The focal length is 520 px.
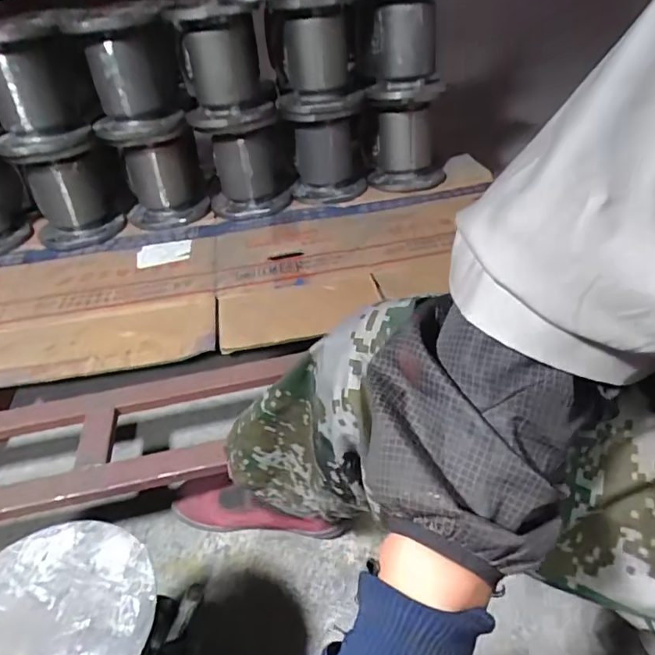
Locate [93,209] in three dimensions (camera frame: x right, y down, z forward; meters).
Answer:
(-0.468, -0.236, 1.031)

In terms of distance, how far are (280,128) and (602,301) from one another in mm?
933

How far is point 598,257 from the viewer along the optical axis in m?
0.21

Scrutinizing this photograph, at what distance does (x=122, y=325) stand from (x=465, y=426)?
28.38 inches

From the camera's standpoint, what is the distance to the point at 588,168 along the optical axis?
0.20 metres

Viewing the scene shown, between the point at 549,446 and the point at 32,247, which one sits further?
the point at 32,247

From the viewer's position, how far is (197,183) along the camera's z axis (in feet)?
3.80

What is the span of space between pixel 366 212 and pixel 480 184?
0.965 feet

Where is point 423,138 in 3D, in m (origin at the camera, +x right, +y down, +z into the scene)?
(0.223, -0.439, 1.198)

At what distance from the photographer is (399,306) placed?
33.3 cm

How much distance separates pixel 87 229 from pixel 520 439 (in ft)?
3.40

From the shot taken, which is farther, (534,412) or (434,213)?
(434,213)

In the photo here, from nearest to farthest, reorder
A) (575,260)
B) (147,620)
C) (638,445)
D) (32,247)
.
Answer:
(575,260), (638,445), (147,620), (32,247)

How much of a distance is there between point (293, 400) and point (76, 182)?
2.514 feet

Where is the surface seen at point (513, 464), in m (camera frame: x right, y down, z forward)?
(0.083, 0.061, 0.232)

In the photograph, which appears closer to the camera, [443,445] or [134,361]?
[443,445]

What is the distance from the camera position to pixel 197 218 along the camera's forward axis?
1.12 metres

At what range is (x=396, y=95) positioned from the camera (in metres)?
1.03

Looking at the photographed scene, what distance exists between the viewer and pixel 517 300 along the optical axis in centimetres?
23.6

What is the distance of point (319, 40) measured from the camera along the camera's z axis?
880mm

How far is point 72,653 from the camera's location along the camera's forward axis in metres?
0.38

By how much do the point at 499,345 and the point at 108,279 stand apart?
0.86 metres

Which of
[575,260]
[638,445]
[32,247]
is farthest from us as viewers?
[32,247]
